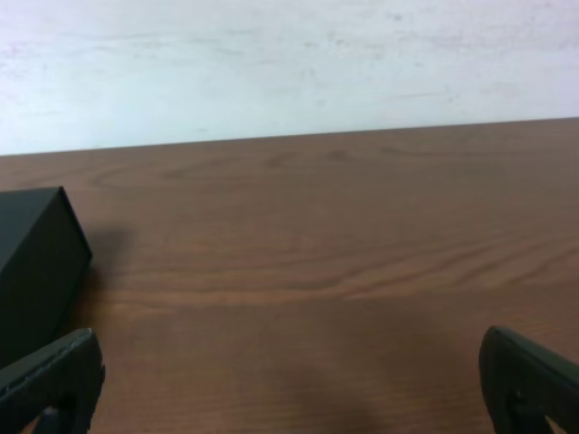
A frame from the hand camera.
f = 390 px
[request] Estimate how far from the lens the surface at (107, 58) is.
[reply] 55.9 cm.
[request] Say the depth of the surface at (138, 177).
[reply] 52.5 cm.
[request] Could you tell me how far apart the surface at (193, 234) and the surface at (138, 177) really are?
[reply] 16.5 cm.
